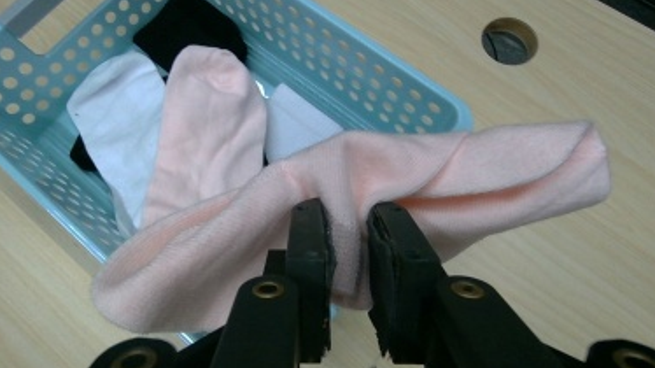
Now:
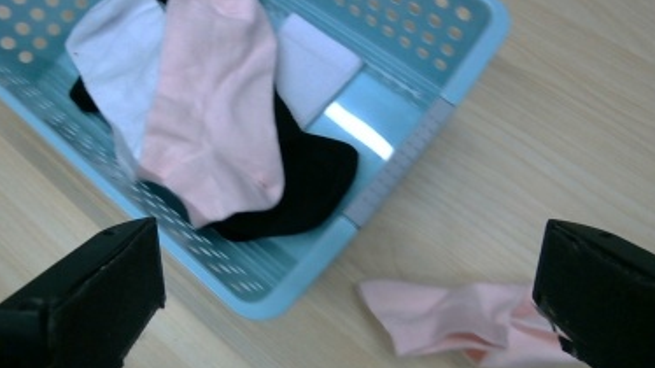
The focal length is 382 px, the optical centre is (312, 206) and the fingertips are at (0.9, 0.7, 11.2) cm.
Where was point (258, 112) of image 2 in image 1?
[249, 180]
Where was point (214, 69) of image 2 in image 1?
[209, 141]
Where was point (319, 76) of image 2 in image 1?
[305, 143]
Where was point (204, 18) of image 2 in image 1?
[200, 94]
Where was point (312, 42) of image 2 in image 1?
[300, 112]
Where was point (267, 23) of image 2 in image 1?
[258, 94]
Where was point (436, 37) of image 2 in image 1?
[412, 120]
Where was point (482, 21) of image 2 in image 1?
[450, 118]
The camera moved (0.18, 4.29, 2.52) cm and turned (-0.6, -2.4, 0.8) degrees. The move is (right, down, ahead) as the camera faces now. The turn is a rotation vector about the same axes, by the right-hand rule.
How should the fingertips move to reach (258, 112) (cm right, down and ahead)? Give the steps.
In image 1: (249, 180)
Lens distortion: small
Corrected for the turn = (249, 180) rotated by (0.6, 2.4, -0.8) degrees = (265, 177)
Parallax in y = 177 - 112 = 65 px
Pixels from centre = 177 - 206 = -29 px
Depth = (focal length · move down - pixels from centre · move ahead) / parallax = (382 · 4.29 - (-29) · 2.52) / 65 = (1638.78 - (-73.08)) / 65 = 1711.86 / 65 = 26.3 cm
Right of the camera = (x - centre x) · depth / focal length = (258 - 312) · 26.3 / 382 = -3.7 cm
Down from the camera = (y - centre y) · depth / focal length = (112 - 206) · 26.3 / 382 = -6.5 cm
From the fingertips = (right, down, depth) - fingertips = (-3.7, -6.5, 26.3) - (0.9, 0.7, 11.2) = (-4.6, -7.2, 15.1) cm
If I closed now, would that point be between the fingertips? no
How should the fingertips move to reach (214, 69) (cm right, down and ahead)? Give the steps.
In image 1: (209, 141)
Lens distortion: small
Corrected for the turn = (209, 141) rotated by (0.6, 2.4, -0.8) degrees = (225, 139)
Parallax in y = 139 - 69 = 70 px
Pixels from centre = 139 - 206 = -67 px
Depth = (focal length · move down - pixels from centre · move ahead) / parallax = (382 · 4.29 - (-67) · 2.52) / 70 = (1638.78 - (-168.84)) / 70 = 1807.62 / 70 = 25.8 cm
Right of the camera = (x - centre x) · depth / focal length = (214 - 312) · 25.8 / 382 = -6.6 cm
Down from the camera = (y - centre y) · depth / focal length = (69 - 206) · 25.8 / 382 = -9.3 cm
From the fingertips = (right, down, depth) - fingertips = (-6.6, -9.3, 25.8) - (0.9, 0.7, 11.2) = (-7.5, -10.0, 14.6) cm
If I closed now, would that point be between the fingertips? no
